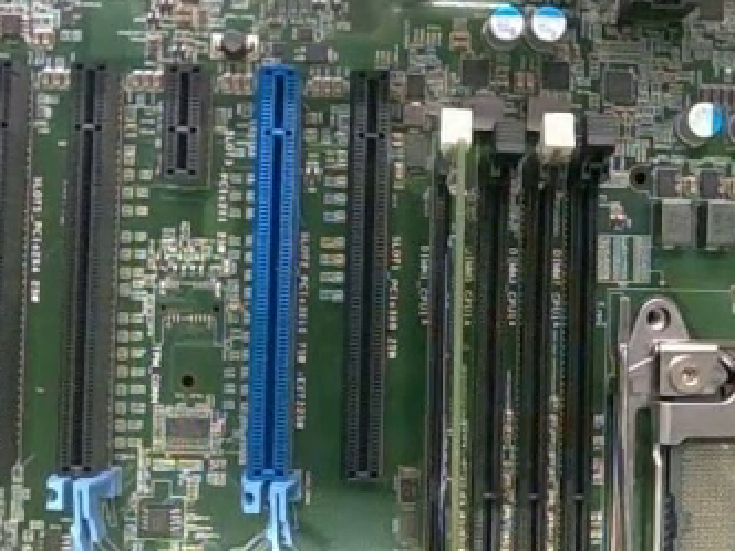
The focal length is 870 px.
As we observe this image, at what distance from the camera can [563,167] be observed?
0.626 feet

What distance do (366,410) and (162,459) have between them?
47 mm

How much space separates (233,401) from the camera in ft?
0.651

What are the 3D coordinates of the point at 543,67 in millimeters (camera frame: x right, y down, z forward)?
(41, -48, 201)

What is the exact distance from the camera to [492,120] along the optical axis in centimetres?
19.4

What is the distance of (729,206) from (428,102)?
0.239 feet

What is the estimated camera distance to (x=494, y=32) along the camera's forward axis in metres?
0.193

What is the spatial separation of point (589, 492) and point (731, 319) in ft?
0.170

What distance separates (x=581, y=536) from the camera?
0.195m

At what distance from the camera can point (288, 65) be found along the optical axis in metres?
0.201

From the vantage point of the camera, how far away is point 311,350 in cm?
19.9

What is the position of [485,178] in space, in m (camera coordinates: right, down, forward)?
(0.027, -0.022, 0.196)

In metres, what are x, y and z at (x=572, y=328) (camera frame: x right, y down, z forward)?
(0.047, 0.012, 0.197)

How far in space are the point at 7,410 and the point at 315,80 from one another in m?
0.101

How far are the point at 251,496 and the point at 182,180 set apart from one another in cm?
7.2

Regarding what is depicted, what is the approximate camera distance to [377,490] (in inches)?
7.78

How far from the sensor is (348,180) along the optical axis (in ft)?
0.650

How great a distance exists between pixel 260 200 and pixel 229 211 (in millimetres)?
11
